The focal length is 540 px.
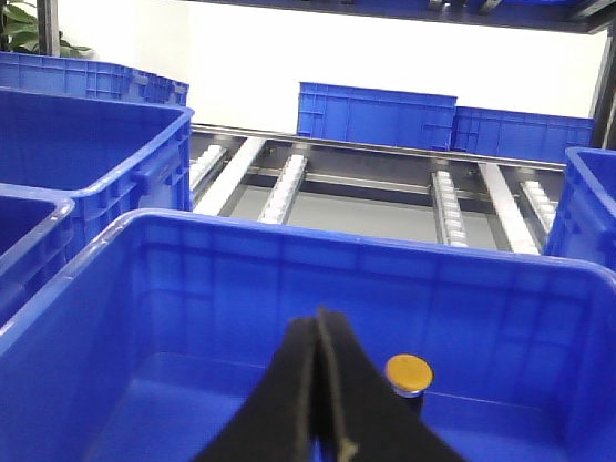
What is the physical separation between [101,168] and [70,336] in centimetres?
48.5

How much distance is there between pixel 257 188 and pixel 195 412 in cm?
62.6

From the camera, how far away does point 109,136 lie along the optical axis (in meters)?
0.804

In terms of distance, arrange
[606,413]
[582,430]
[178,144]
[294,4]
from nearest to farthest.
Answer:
[606,413] → [582,430] → [178,144] → [294,4]

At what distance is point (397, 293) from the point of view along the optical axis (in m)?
0.483

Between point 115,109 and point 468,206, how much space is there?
683mm

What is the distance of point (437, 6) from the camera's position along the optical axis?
1773 millimetres

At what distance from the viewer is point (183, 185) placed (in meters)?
0.768

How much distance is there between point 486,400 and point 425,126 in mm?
988

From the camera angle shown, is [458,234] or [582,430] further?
[458,234]

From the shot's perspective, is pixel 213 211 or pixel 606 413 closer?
pixel 606 413

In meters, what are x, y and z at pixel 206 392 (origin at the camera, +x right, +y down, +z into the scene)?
(-0.094, 0.150, 0.515)

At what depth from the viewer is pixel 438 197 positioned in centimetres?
99.7

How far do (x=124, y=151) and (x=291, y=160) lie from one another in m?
0.368

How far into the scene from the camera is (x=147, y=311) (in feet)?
1.717

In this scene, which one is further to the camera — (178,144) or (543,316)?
(178,144)

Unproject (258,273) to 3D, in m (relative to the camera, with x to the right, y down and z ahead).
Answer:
(-0.045, 0.038, 0.494)

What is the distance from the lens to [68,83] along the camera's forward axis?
59.08 inches

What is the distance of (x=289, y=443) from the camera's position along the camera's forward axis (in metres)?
0.071

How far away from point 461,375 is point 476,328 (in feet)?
0.179

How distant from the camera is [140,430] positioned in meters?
0.474

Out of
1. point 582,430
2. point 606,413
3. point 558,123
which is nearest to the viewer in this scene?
point 606,413

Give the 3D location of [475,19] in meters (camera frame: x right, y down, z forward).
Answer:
(0.562, -0.709, 1.795)
